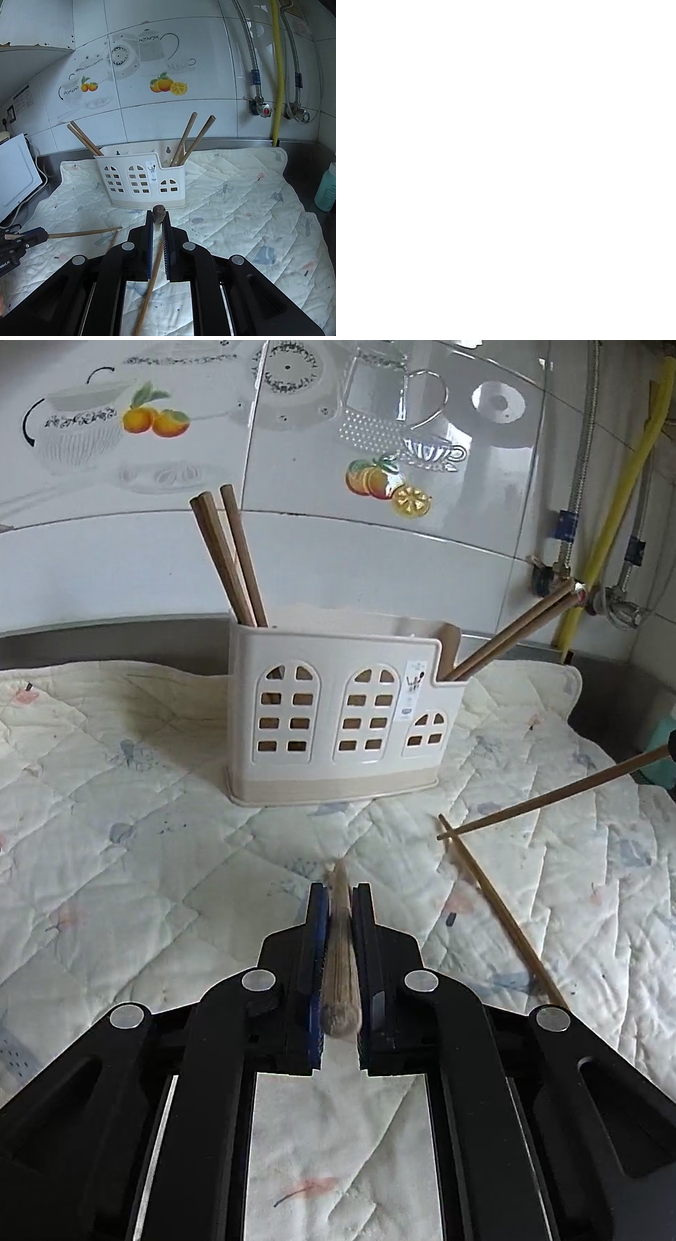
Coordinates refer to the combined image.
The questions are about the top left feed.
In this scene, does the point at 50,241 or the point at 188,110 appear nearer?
the point at 50,241

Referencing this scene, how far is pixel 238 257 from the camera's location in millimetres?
64

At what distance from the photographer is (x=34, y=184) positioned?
0.497 metres

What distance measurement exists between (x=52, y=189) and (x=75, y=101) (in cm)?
36.5

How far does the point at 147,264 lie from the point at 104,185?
45.2 centimetres

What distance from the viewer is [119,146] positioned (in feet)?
1.210

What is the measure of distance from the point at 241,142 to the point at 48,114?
686 millimetres

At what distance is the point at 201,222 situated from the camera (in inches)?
12.16

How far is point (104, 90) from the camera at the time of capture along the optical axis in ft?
1.357

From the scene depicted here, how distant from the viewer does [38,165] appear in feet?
1.851

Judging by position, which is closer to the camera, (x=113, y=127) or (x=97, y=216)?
(x=97, y=216)

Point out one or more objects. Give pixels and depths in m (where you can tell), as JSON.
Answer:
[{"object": "white plastic utensil holder", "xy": [144, 181], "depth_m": 0.332}, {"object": "yellow hose", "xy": [279, 78]}, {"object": "blue soap bottle", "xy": [329, 186]}, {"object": "white appliance", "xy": [3, 178]}]

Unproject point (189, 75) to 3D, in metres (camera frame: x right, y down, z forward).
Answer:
(0.061, -0.245, 0.368)

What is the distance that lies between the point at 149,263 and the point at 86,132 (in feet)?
1.736

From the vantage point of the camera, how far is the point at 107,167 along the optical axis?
0.330 metres

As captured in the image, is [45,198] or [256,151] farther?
[45,198]

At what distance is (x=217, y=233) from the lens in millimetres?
281

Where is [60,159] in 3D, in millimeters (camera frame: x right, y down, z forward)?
(-433, -37, 537)
